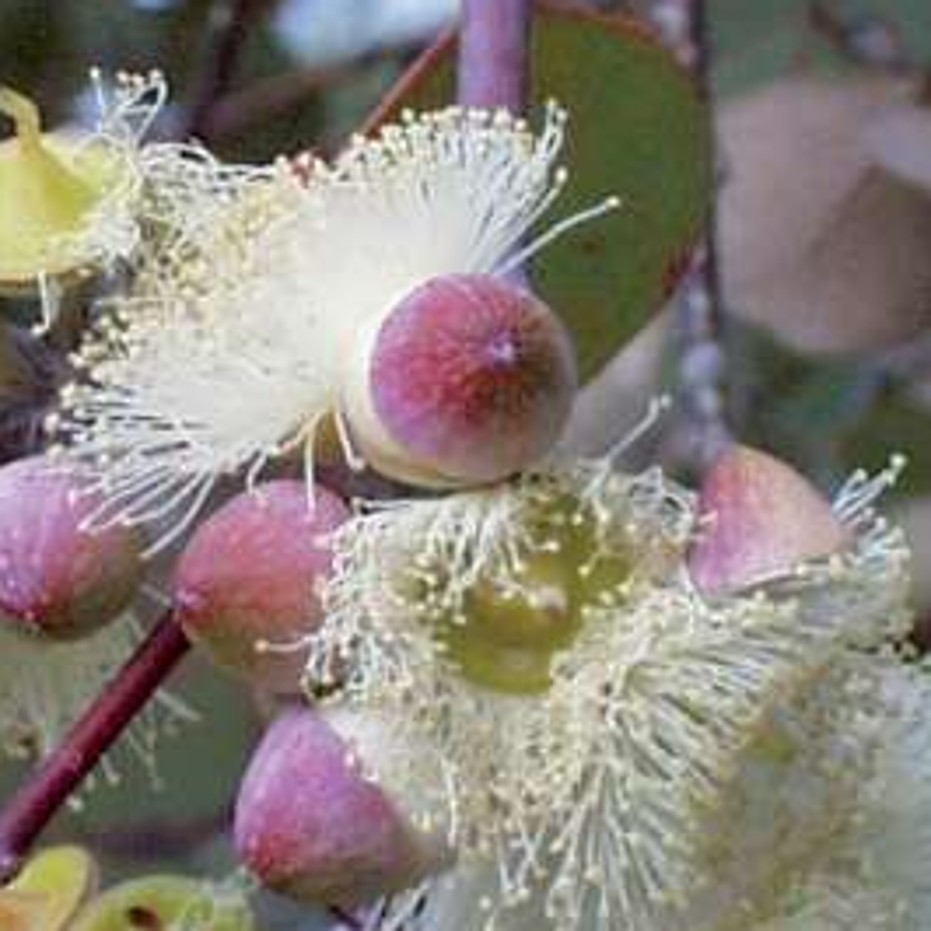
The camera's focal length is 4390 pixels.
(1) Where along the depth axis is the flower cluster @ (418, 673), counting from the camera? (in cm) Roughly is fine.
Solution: 23
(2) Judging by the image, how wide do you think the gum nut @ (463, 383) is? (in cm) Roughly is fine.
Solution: 1
